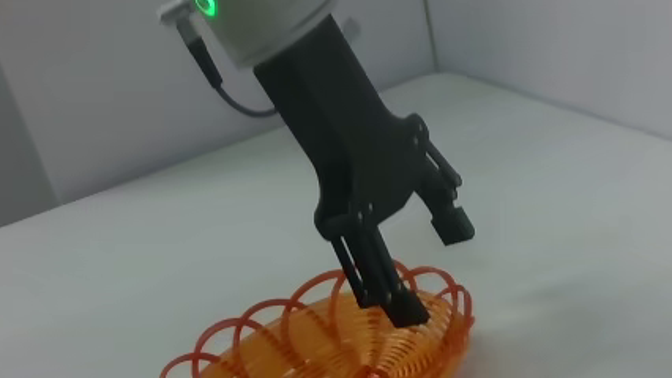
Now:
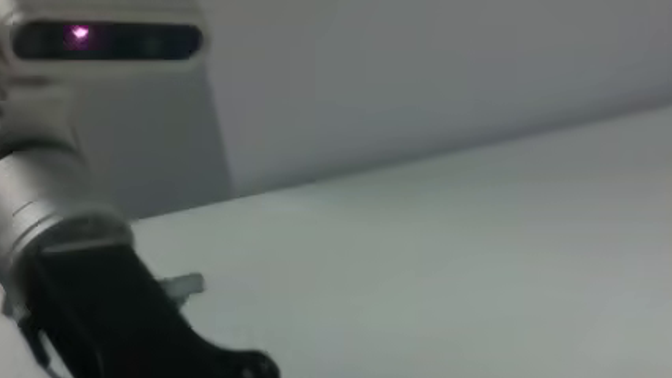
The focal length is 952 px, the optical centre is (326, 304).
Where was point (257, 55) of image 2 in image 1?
[60, 74]
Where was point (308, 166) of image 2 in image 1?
[122, 168]
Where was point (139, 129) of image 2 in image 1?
out of view
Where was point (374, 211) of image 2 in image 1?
[186, 187]
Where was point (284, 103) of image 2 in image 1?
[91, 114]
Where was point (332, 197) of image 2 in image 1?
[148, 186]
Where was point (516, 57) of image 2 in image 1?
hidden
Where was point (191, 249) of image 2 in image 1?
[29, 243]
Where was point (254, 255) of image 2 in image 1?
[87, 234]
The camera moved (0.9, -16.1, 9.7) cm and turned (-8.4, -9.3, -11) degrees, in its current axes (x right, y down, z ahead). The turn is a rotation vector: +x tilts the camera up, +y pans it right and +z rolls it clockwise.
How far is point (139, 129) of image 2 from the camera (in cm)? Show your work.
Same point in image 1: out of view, so can't triangulate
Depth by eye: about 108.9 cm
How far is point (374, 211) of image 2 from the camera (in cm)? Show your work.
Same point in image 1: (186, 187)
Lens distortion: small
Corrected for the turn = (186, 187) rotated by (8.4, 9.3, 11) degrees = (378, 33)
Shift in y = 33 - 211 = -178 px
Pixels from centre = 33 - 304 = -271 px
Depth = (focal length * move down - pixels from centre * move ahead) / shift = (952 * (-16.1) - (-271) * 9.7) / (-178) = (-15327.2 - (-2628.7)) / (-178) = -12698.5 / (-178) = 71.3 cm
